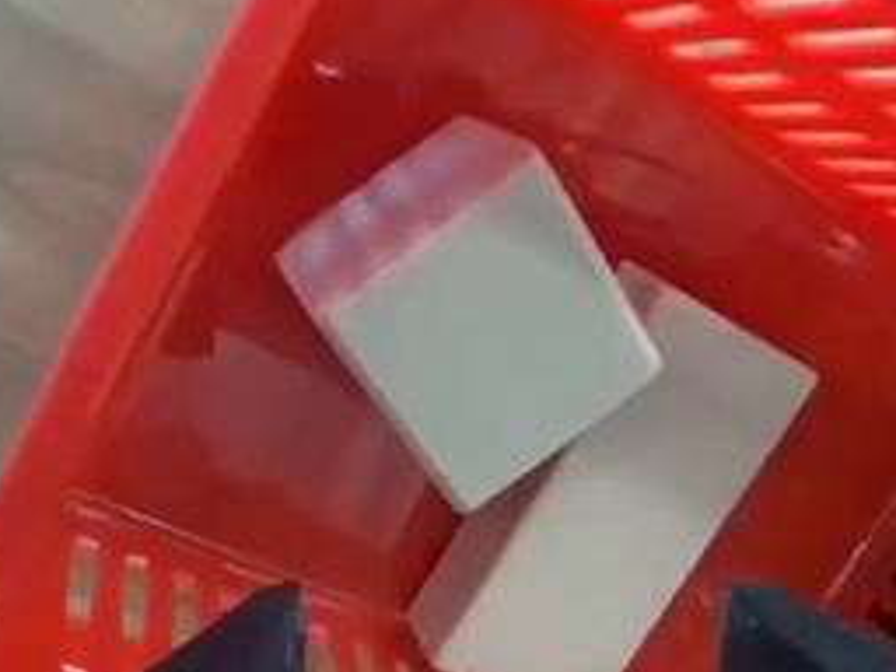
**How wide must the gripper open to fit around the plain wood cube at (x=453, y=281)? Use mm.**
28 mm

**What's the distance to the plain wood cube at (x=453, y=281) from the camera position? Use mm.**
119 mm

